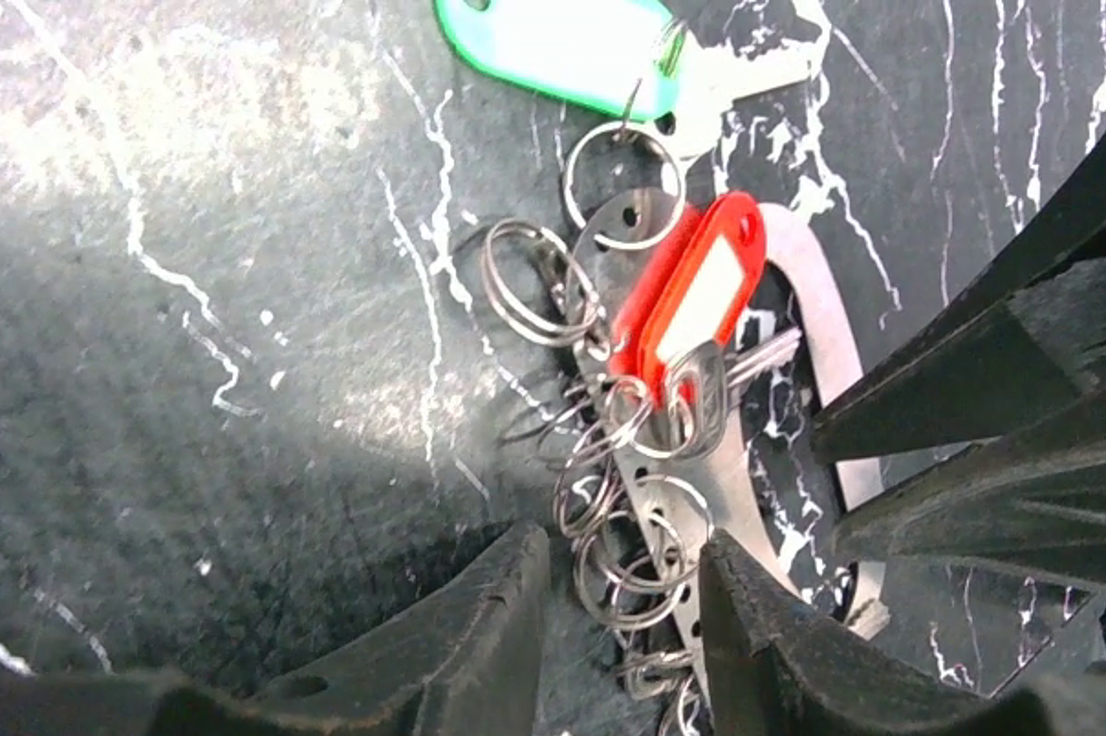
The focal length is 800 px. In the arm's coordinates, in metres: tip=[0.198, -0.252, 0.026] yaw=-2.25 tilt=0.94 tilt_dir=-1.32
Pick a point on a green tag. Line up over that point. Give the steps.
Green tag: pixel (585, 50)
Where the gripper would land: (582, 528)
Gap right in the picture ~ -0.002 m
Gap up in the picture ~ 0.088 m
Picture right, in the arm's axes = (cos(yaw), sin(yaw)) = (cos(-2.25), sin(-2.25)) = (-0.628, -0.778)
Picture up, in the arm's axes = (-sin(yaw), cos(yaw)) = (0.778, -0.628)
Move = gap right * picture right + gap up * picture up = -0.002 * (-0.628, -0.778) + 0.088 * (0.778, -0.628) = (0.070, -0.054) m
Goal = tip + move = (0.198, -0.252) + (0.070, -0.054) = (0.268, -0.306) m
Distance to move = sqrt(0.070**2 + (-0.054)**2) = 0.088 m
Already lined up (within 0.02 m)? 0.088 >= 0.02, so no
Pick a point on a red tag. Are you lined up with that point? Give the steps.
Red tag: pixel (713, 279)
Where the gripper would land: (582, 528)
Gap right in the picture ~ 0.028 m
Gap up in the picture ~ 0.050 m
Picture right, in the arm's axes = (cos(yaw), sin(yaw)) = (cos(-2.25), sin(-2.25)) = (-0.628, -0.778)
Picture up, in the arm's axes = (-sin(yaw), cos(yaw)) = (0.778, -0.628)
Move = gap right * picture right + gap up * picture up = 0.028 * (-0.628, -0.778) + 0.050 * (0.778, -0.628) = (0.021, -0.053) m
Goal = tip + move = (0.198, -0.252) + (0.021, -0.053) = (0.219, -0.305) m
Distance to move = sqrt(0.021**2 + (-0.053)**2) = 0.057 m
Lined up (within 0.02 m)? 0.057 >= 0.02, so no
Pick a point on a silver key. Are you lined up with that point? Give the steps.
Silver key: pixel (724, 77)
Where the gripper would land: (582, 528)
Gap right in the picture ~ 0.035 m
Gap up in the picture ~ 0.091 m
Picture right, in the arm's axes = (cos(yaw), sin(yaw)) = (cos(-2.25), sin(-2.25)) = (-0.628, -0.778)
Picture up, in the arm's axes = (-sin(yaw), cos(yaw)) = (0.778, -0.628)
Move = gap right * picture right + gap up * picture up = 0.035 * (-0.628, -0.778) + 0.091 * (0.778, -0.628) = (0.049, -0.084) m
Goal = tip + move = (0.198, -0.252) + (0.049, -0.084) = (0.247, -0.336) m
Distance to move = sqrt(0.049**2 + (-0.084)**2) = 0.097 m
Lined up (within 0.02 m)? 0.097 >= 0.02, so no
